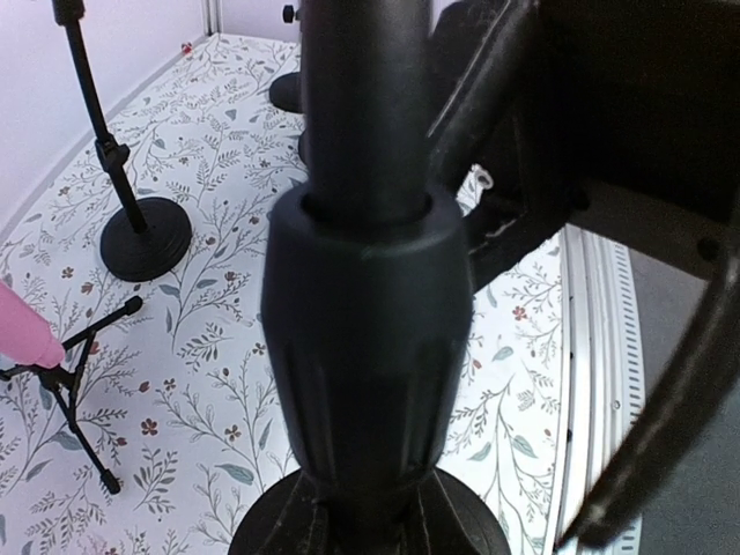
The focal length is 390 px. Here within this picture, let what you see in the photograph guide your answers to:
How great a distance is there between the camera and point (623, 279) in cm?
47.3

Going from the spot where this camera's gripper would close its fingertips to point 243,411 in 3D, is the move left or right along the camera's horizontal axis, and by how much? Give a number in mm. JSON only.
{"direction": "left", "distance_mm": 109}

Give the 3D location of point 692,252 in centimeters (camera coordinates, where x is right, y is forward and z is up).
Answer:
(8.1, 7.5, 0.5)

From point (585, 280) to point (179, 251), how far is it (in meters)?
0.491

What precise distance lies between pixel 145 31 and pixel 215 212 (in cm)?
44.1

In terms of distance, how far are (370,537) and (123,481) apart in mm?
326

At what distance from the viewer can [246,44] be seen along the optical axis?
2.214 feet

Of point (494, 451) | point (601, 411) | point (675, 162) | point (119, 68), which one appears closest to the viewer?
point (675, 162)

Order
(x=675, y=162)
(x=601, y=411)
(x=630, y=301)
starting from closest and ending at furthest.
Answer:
(x=675, y=162) → (x=601, y=411) → (x=630, y=301)

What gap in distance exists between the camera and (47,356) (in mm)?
179

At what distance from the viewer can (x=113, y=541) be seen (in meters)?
0.236

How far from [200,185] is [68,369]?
268mm

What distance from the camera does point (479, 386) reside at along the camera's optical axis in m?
0.367

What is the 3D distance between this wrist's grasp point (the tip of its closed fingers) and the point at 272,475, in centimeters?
24.9

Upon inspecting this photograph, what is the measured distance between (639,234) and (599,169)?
0.069 ft

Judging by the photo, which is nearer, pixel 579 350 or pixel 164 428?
pixel 164 428

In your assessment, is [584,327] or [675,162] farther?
[584,327]

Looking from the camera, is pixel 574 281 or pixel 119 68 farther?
pixel 119 68

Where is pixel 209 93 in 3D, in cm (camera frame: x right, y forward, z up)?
(-25.7, 56.8, 29.4)

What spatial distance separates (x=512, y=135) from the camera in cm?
7.9

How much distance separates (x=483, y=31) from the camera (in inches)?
2.49

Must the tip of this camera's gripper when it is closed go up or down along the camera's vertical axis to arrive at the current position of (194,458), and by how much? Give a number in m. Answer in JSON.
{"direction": "down", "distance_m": 0.109}

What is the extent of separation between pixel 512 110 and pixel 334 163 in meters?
0.055

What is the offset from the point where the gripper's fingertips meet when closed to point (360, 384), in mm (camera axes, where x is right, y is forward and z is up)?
(-1, -55, 41)

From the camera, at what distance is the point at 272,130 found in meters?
0.530

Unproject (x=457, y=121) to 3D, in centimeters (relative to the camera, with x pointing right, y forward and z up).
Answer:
(1.5, 6.1, 2.5)

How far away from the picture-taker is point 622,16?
53 mm
